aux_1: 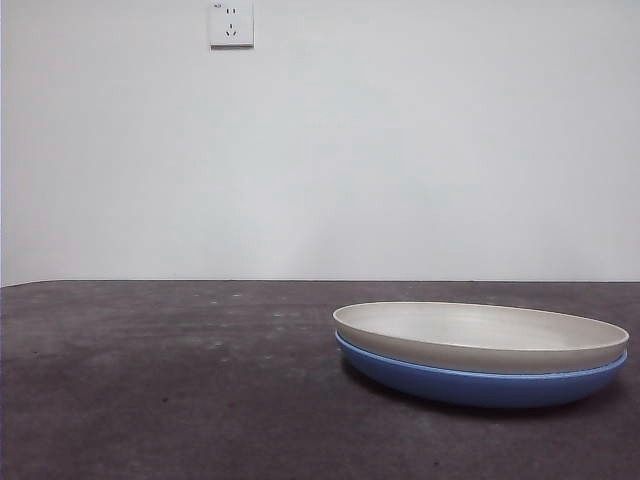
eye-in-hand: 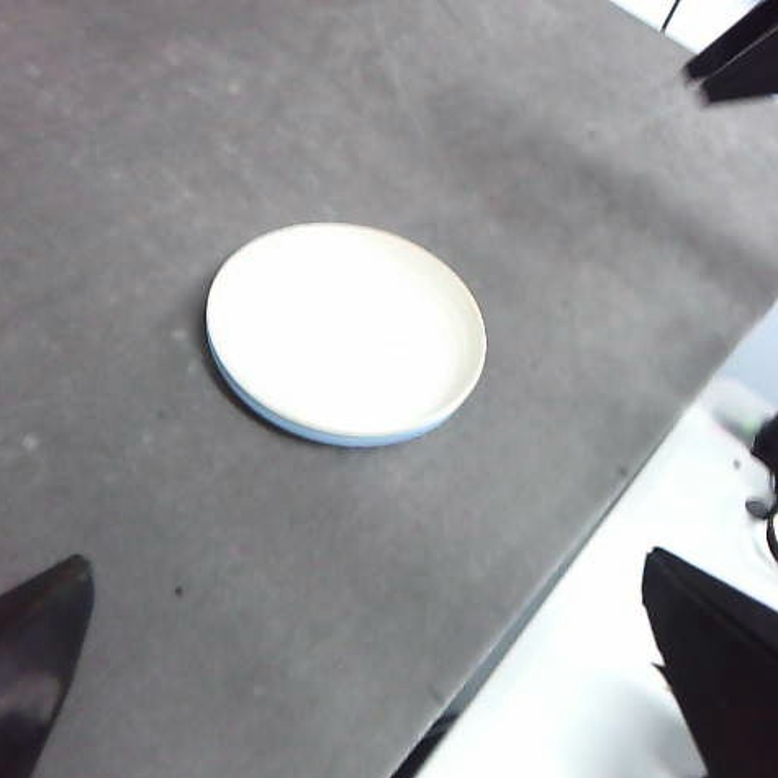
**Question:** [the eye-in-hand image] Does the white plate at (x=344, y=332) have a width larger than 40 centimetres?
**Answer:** No.

